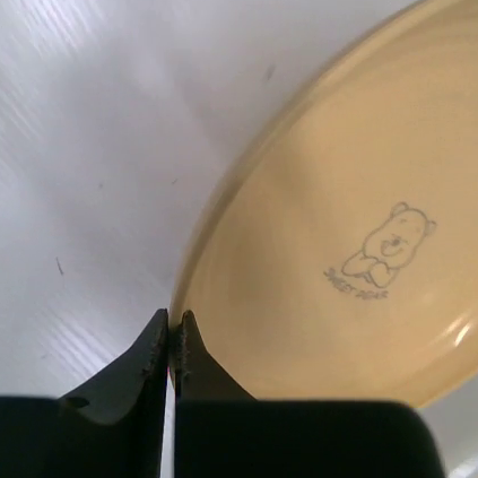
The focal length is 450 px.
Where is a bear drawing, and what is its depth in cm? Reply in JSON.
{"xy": [391, 245], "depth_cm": 18.1}
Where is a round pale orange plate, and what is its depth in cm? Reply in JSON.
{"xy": [368, 260], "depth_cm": 18.1}
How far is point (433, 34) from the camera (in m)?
0.130
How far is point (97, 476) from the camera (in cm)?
4.9
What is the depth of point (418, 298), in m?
0.205
